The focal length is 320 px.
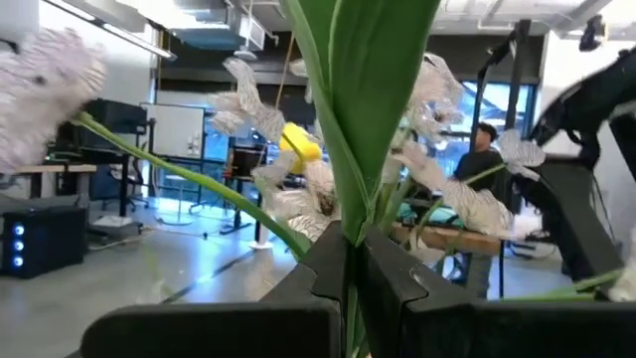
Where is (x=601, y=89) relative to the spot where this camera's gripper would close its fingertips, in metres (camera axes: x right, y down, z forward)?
(0.288, -0.117, 0.230)

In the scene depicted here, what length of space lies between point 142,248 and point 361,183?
385.2 cm

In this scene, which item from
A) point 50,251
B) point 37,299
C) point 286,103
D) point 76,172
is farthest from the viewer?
point 286,103

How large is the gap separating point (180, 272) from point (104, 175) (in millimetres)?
1994

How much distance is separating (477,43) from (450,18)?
0.560m

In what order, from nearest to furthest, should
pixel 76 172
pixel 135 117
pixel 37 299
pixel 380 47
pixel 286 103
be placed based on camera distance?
1. pixel 380 47
2. pixel 37 299
3. pixel 76 172
4. pixel 135 117
5. pixel 286 103

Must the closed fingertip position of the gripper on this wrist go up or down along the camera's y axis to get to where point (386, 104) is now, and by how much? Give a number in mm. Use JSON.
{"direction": "up", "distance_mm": 38}

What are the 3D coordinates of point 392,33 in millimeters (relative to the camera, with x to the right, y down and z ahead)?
(16, -34, 73)

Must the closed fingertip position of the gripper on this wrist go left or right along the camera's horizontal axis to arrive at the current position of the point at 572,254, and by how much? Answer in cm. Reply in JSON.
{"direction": "right", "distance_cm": 27.3}

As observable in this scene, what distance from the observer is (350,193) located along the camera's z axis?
87mm

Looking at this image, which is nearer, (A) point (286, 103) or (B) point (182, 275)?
(B) point (182, 275)

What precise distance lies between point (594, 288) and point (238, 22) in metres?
4.668

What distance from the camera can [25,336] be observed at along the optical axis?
1.782 meters

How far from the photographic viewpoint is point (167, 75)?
5.113m

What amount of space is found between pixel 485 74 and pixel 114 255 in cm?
360.1

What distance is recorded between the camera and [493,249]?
147.5 centimetres

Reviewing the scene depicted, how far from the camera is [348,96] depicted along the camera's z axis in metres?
0.079

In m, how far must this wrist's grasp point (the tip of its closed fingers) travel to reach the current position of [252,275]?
2.979

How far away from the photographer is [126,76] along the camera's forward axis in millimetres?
4667

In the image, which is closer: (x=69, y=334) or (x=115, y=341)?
(x=115, y=341)

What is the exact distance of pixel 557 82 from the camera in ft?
13.651

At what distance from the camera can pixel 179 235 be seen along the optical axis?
3948 millimetres

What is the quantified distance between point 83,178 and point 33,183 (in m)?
0.502

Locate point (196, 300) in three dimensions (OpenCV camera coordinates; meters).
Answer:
(-0.923, 0.873, 2.361)

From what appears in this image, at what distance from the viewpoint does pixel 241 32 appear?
4.318 metres

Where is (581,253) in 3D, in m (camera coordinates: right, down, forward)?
(0.286, 0.078, 0.350)

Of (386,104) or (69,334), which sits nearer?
(386,104)
